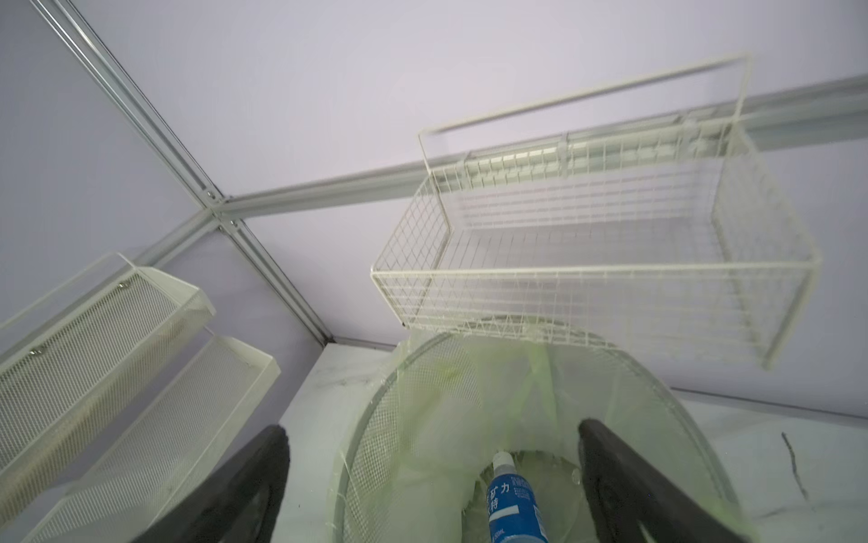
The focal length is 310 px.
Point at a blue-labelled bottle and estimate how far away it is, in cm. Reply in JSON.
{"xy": [509, 498], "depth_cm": 33.5}
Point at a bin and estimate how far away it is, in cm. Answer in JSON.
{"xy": [408, 412], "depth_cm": 31.7}
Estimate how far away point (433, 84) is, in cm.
31.0
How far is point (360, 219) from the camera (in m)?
0.488
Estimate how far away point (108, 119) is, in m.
0.477
